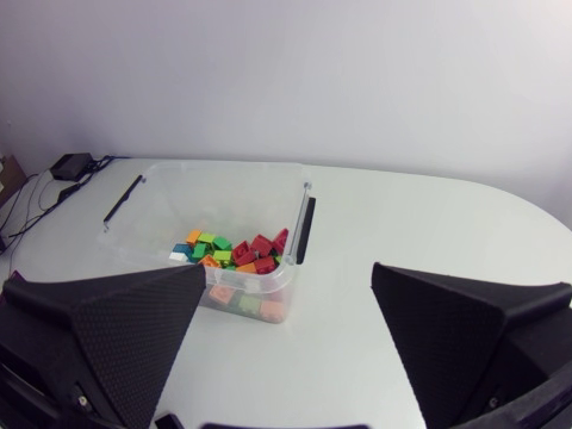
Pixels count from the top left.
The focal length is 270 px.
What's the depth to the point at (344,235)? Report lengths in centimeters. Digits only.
49.9
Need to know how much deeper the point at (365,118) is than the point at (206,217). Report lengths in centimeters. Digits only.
8.1
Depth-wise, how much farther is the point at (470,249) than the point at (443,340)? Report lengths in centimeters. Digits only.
36.6
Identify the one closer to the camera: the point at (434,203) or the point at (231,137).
point at (434,203)
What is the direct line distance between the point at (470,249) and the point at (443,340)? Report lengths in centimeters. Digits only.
47.7
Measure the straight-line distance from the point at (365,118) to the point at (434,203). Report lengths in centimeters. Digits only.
24.1
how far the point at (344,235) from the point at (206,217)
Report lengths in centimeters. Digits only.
25.6
